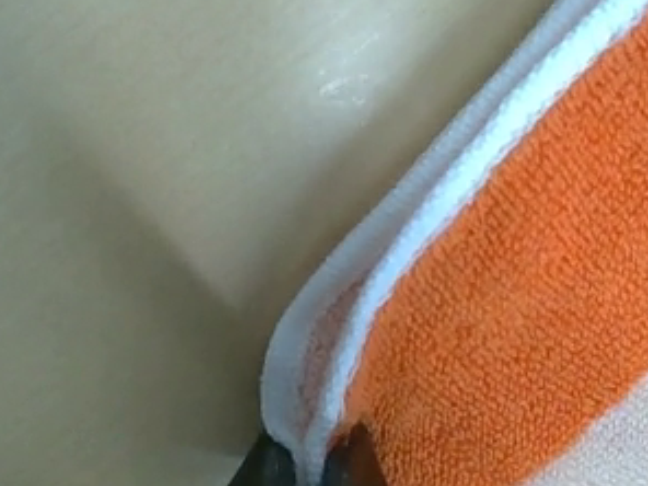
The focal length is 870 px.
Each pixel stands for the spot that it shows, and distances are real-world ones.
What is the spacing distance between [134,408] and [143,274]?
0.076ft

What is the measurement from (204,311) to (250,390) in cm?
1.6

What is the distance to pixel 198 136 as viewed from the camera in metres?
0.131

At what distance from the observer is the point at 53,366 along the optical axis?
0.447ft

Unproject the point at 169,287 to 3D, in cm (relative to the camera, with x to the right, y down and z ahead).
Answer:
(-2.4, 0.7, 13.6)

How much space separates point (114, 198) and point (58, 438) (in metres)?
0.042

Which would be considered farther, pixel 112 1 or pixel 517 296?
pixel 517 296

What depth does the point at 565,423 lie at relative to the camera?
15.2 centimetres

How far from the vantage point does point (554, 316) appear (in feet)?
0.479

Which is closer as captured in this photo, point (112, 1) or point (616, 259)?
point (112, 1)

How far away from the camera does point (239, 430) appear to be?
0.146m

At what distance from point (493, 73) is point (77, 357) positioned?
79mm

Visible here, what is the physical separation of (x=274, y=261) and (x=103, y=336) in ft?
0.096

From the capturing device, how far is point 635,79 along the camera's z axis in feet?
0.460

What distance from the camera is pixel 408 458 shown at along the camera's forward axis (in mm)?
146

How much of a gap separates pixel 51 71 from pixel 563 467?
0.109 metres

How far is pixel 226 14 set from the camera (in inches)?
4.97

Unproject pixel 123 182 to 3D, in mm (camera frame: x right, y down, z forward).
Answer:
(-30, -9, 130)

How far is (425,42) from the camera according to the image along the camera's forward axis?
13.3 centimetres

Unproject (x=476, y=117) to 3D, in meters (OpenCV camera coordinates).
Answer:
(0.024, -0.019, 0.136)
